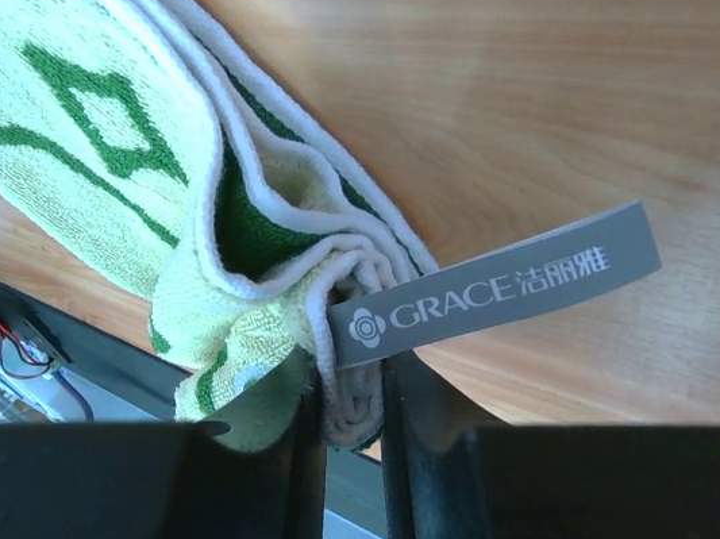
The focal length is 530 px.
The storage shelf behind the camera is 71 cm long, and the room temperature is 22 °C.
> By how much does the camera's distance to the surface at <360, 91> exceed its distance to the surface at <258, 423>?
Approximately 26 millimetres.
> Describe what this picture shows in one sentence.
A dark gripper holds a bunched pale green and white towel with a grey GRACE label above a wood-grain surface, with some wires visible at the lower left.
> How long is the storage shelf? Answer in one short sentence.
The storage shelf is 71 cm long.
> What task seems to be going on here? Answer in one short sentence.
The gripper seems to be grasping a towel to move or fold it.
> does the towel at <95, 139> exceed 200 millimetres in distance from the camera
No.
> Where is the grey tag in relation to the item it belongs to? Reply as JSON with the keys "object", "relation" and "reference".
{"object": "grey tag", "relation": "on", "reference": "towel"}
